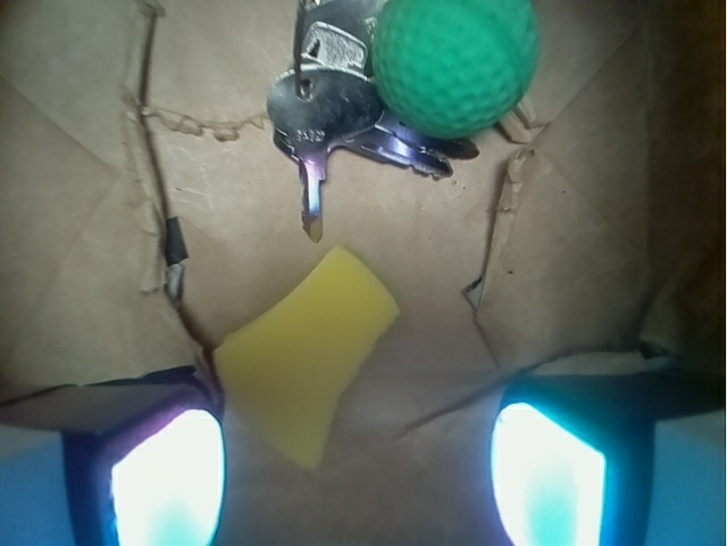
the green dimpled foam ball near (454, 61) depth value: 0.080 m.
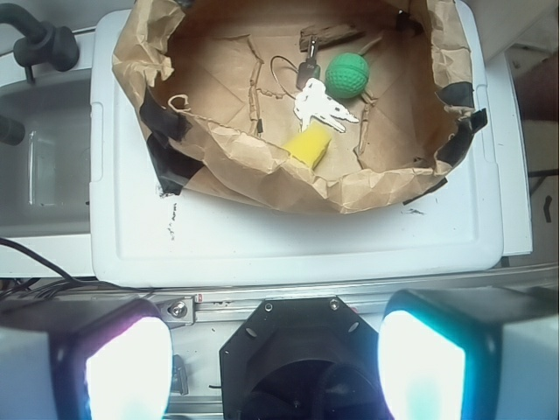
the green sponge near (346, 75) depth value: 0.259 m.
